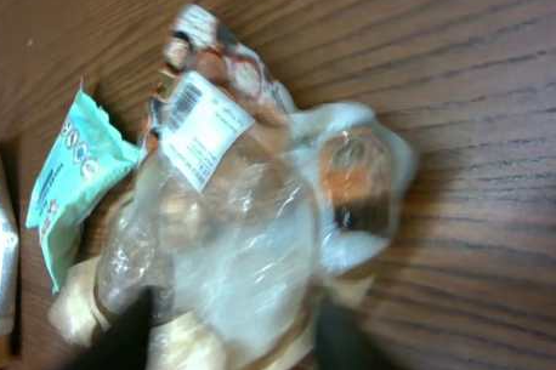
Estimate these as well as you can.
[request] how much to nudge the hand left or right for the teal pack near (91, 159)
[reply] 0.090 m left.
[request] tcp to the teal pack near (91, 159) along the approach axis, how far
[reply] 0.155 m.
